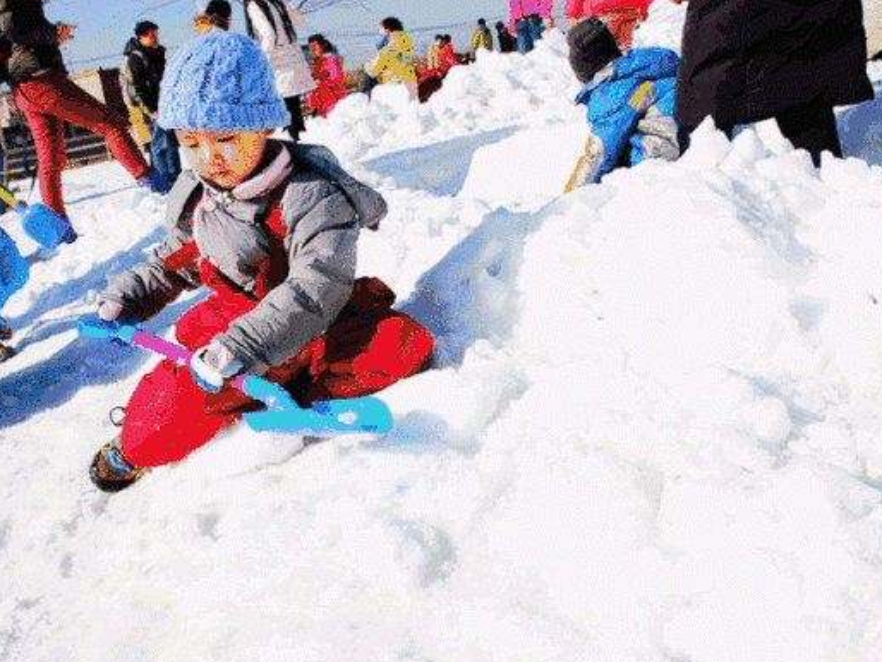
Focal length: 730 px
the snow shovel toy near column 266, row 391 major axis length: 19.3 in
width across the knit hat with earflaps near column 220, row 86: 7.4 in
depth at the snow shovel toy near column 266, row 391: 43.8 in
